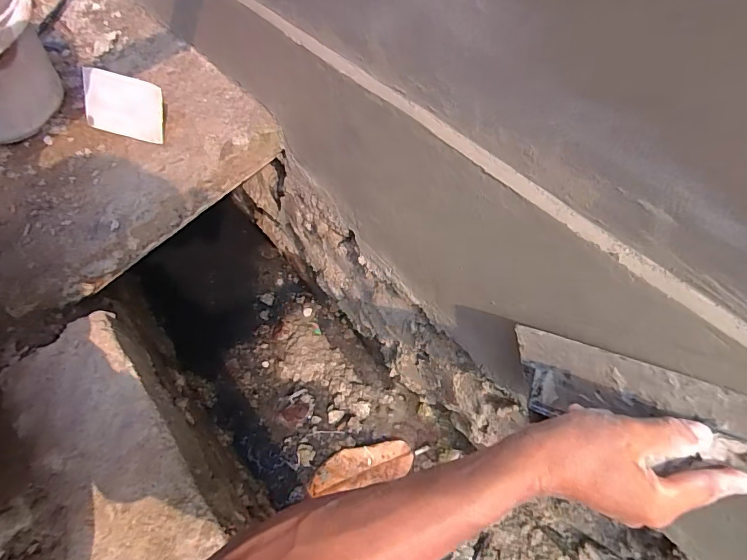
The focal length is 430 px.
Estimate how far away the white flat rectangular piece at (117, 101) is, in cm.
64.6
